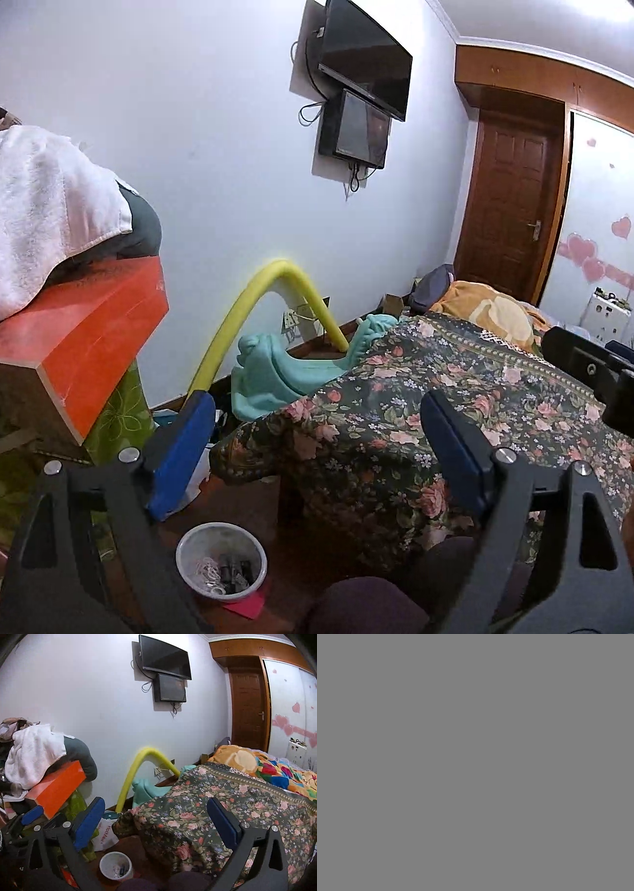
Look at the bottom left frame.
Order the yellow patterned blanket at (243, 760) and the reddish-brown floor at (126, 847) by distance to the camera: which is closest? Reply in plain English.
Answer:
Of the yellow patterned blanket at (243, 760) and the reddish-brown floor at (126, 847), nearest the camera position is the yellow patterned blanket.
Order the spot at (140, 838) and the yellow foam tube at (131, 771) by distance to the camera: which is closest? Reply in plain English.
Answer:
Of the spot at (140, 838) and the yellow foam tube at (131, 771), nearest the camera position is the spot at (140, 838).
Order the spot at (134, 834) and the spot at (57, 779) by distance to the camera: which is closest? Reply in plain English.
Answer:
Of the spot at (134, 834) and the spot at (57, 779), nearest the camera position is the spot at (57, 779).
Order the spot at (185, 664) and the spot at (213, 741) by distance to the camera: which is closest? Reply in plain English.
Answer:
Of the spot at (185, 664) and the spot at (213, 741), nearest the camera position is the spot at (185, 664).
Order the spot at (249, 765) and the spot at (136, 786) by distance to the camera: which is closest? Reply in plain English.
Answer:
Of the spot at (249, 765) and the spot at (136, 786), nearest the camera position is the spot at (249, 765).
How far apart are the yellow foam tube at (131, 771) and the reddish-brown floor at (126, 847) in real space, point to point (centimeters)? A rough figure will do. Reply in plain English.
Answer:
The yellow foam tube at (131, 771) and the reddish-brown floor at (126, 847) sit about 67 centimetres from each other.
